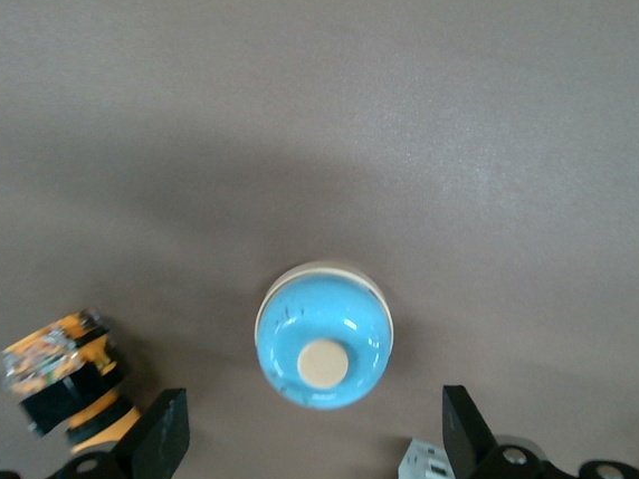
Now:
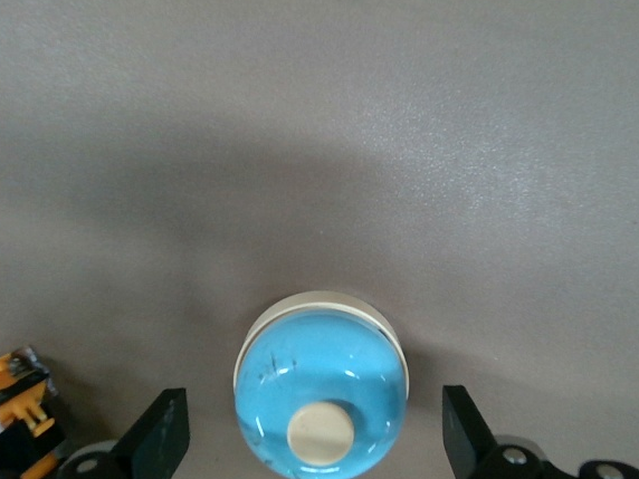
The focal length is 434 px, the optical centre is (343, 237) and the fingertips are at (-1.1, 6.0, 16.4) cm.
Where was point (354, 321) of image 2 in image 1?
[349, 282]
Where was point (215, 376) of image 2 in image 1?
[239, 331]
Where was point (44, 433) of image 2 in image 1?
[108, 373]
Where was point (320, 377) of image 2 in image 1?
[323, 322]
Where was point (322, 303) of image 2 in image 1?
[324, 269]
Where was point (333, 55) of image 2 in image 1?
[329, 74]
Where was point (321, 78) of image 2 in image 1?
[320, 92]
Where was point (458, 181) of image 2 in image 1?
[431, 172]
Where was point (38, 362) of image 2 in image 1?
[100, 320]
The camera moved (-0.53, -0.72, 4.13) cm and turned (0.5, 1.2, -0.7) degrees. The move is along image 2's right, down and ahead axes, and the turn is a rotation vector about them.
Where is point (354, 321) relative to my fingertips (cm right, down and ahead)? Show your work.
Same point in image 1: (349, 282)
Lens distortion: small
Corrected for the turn = (349, 282) rotated by (-0.5, -1.2, 0.7) degrees = (339, 286)
Parallax in y = 286 - 321 = -35 px
Pixels from centre = 286 - 237 = 49 px
Depth = (focal length * move down - pixels from centre * move ahead) / parallax = (434 * (-0.72) - 49 * 4.13) / (-35) = (-312.48 - 202.37) / (-35) = -514.85 / (-35) = 14.7 cm
Right of the camera = (x - centre x) * depth / focal length = (354 - 343) * 14.7 / 434 = 0.4 cm
Down from the camera = (y - centre y) * depth / focal length = (321 - 237) * 14.7 / 434 = 2.8 cm
From the fingertips = (right, down, depth) - fingertips = (0.4, 2.8, 14.7) - (-1.1, 6.0, 16.4) = (1.5, -3.2, -1.7) cm
Would closing now pinch that exact spot? no
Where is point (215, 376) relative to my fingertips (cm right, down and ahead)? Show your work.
Same point in image 1: (239, 331)
Lens distortion: small
Corrected for the turn = (239, 331) rotated by (-0.5, -1.2, 0.7) degrees = (228, 334)
Parallax in y = 334 - 376 = -42 px
Pixels from centre = 334 - 237 = 97 px
Depth = (focal length * move down - pixels from centre * move ahead) / parallax = (434 * (-0.72) - 97 * 4.13) / (-42) = (-312.48 - 400.61) / (-42) = -713.09 / (-42) = 17.0 cm
Right of the camera = (x - centre x) * depth / focal length = (215 - 343) * 17.0 / 434 = -5.0 cm
Down from the camera = (y - centre y) * depth / focal length = (376 - 237) * 17.0 / 434 = 5.4 cm
From the fingertips = (right, down, depth) - fingertips = (-5.0, 5.4, 17.0) - (-1.1, 6.0, 16.4) = (-3.9, -0.6, 0.6) cm
Would closing now pinch that exact spot? maybe
